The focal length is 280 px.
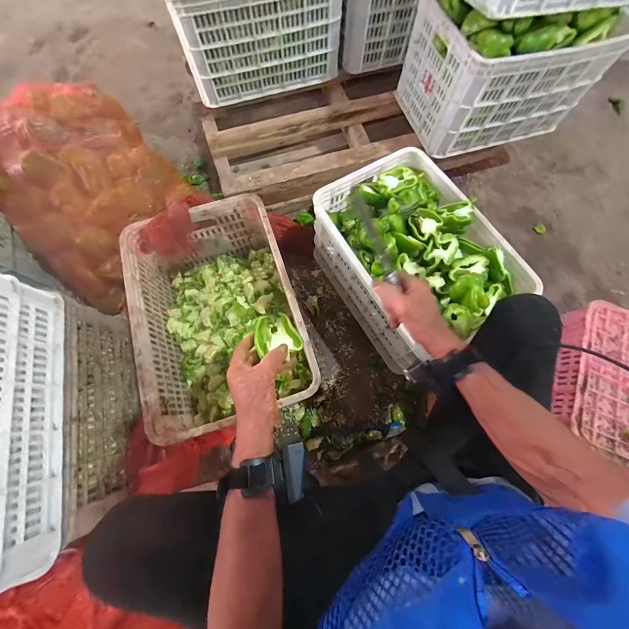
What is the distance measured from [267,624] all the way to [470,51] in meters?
1.10

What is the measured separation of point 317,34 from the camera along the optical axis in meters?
0.86

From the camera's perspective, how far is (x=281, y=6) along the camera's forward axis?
0.78 m

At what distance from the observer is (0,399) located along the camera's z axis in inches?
18.16

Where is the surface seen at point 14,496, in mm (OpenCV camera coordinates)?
(-459, 279, 442)

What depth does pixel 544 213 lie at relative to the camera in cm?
107.2

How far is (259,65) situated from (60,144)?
0.64 metres

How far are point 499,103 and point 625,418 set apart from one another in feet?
2.71

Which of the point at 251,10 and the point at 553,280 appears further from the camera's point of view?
the point at 553,280

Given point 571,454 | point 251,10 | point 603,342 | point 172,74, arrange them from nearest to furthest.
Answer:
point 571,454 → point 603,342 → point 251,10 → point 172,74

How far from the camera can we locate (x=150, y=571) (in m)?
0.33

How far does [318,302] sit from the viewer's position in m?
0.91

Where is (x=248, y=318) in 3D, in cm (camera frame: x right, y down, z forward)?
(-17.7, 0.9, 75.6)

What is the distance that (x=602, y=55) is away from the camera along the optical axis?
72.8cm

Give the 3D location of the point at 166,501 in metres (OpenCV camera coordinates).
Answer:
(-0.190, 0.241, 0.369)

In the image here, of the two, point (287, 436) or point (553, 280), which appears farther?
point (553, 280)

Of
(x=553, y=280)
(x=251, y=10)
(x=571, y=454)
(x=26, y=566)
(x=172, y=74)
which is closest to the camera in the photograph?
(x=571, y=454)

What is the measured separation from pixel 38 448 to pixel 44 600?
328 mm

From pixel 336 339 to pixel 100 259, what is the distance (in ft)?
2.32

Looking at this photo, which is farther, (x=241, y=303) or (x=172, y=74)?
(x=172, y=74)

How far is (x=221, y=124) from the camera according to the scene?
1.08 m

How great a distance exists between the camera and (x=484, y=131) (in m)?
0.86

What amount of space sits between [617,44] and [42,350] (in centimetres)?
154.9
